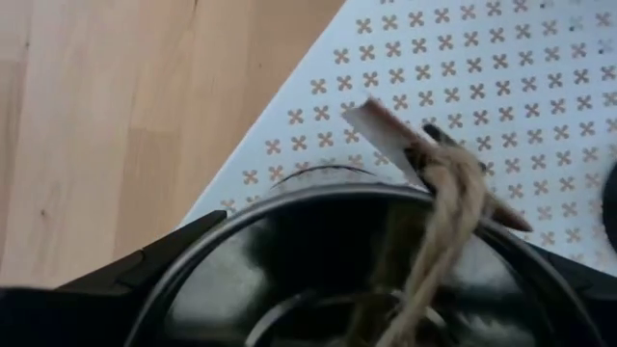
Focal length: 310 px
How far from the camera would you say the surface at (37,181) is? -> 26.9 centimeters
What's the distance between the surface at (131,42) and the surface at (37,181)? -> 14.6 centimeters
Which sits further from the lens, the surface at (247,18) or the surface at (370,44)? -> The surface at (247,18)
